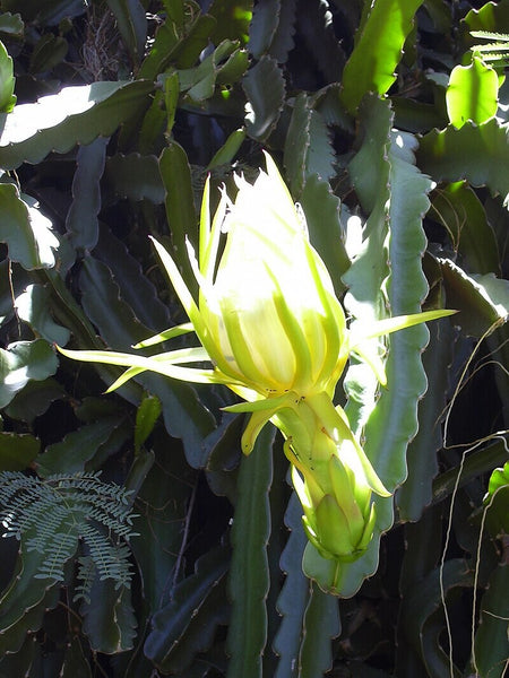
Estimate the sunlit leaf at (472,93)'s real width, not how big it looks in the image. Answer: 44 millimetres
